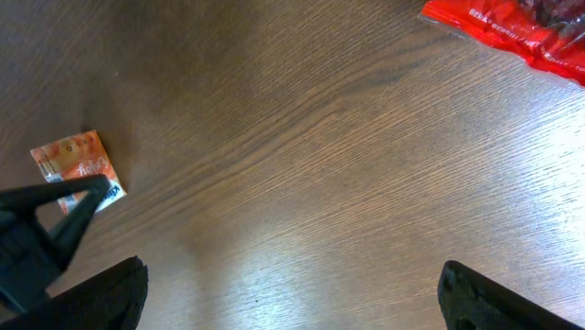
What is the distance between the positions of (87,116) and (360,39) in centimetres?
27.4

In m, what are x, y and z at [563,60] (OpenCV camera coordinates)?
(0.118, -0.045, 0.132)

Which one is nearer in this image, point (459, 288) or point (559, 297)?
point (459, 288)

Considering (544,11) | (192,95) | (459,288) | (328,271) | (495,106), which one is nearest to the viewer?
(459,288)

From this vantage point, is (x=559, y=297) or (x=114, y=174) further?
(x=114, y=174)

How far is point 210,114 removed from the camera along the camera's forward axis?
26.5 centimetres

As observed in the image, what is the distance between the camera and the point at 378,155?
0.24 m

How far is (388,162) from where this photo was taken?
23.8 centimetres

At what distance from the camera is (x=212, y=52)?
0.799ft

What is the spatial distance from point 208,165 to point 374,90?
0.16 meters

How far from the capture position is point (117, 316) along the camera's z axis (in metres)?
0.08

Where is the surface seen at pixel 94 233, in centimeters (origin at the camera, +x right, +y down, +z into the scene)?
(-24.3, 8.3, 37.3)

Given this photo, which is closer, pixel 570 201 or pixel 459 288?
pixel 459 288

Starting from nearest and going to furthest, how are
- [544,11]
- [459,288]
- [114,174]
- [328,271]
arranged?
[459,288]
[544,11]
[328,271]
[114,174]

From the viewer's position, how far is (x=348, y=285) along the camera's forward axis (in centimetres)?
29.4

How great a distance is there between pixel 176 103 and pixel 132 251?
206 millimetres

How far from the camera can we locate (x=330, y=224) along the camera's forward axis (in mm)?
274

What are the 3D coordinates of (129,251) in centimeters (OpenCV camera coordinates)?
(-19.6, 10.5, 36.8)

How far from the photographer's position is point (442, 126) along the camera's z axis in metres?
0.22

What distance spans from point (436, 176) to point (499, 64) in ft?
0.28

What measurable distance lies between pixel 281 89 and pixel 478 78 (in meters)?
0.14

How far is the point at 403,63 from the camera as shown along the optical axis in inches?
8.21

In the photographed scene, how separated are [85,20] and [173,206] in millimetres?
187
